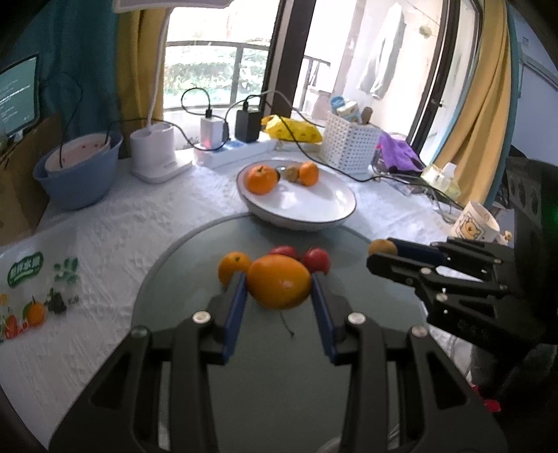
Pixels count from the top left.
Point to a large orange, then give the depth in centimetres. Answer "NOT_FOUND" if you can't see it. (x=279, y=286), 11 cm
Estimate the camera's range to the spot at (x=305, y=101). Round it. Estimated at 202 cm.
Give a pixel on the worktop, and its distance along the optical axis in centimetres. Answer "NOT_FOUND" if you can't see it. (x=115, y=244), 20 cm
